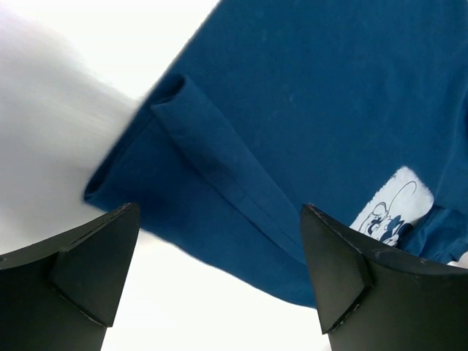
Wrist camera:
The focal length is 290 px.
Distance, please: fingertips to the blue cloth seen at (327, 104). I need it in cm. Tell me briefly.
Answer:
14.3 cm in a straight line.
